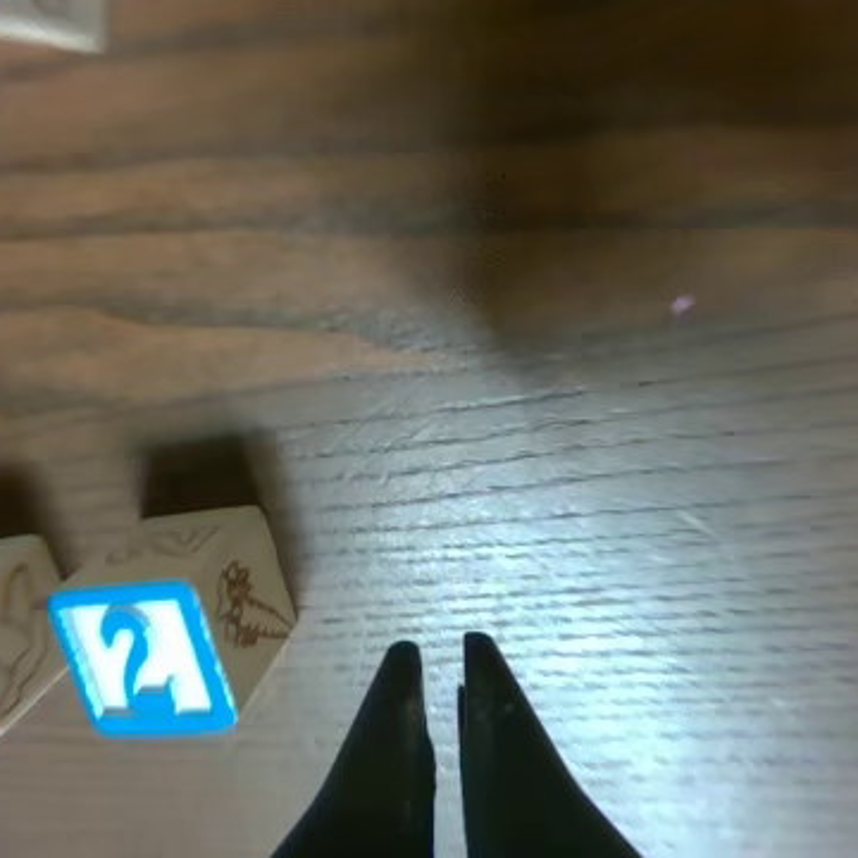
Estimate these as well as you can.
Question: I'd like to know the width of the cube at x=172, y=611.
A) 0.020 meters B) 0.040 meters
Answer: B

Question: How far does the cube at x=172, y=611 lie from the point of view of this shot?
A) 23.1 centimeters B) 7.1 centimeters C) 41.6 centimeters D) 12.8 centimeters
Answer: D

